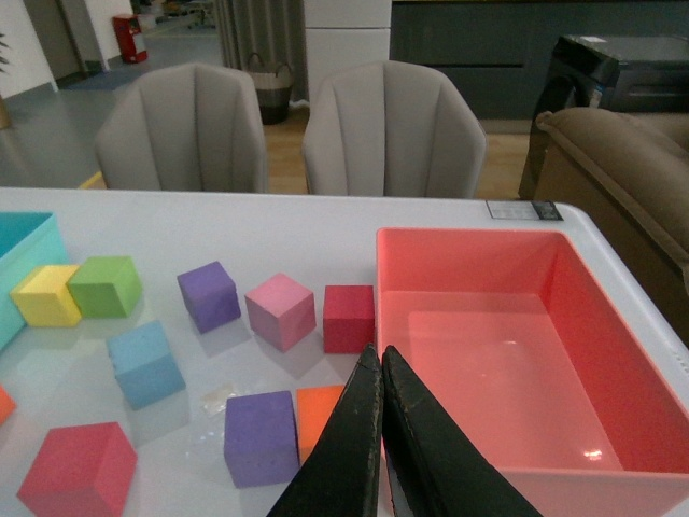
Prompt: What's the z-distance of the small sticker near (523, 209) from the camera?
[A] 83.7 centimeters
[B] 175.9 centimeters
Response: [A] 83.7 centimeters

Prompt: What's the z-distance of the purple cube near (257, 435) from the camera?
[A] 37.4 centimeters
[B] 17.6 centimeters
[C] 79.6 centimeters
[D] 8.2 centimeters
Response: [A] 37.4 centimeters

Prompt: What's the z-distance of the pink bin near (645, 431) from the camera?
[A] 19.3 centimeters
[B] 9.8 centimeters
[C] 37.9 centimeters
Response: [C] 37.9 centimeters

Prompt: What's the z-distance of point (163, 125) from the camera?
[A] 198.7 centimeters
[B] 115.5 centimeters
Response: [B] 115.5 centimeters

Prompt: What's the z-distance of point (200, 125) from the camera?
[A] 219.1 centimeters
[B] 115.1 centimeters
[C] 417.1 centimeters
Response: [B] 115.1 centimeters

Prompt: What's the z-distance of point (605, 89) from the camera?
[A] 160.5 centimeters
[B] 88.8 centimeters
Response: [A] 160.5 centimeters

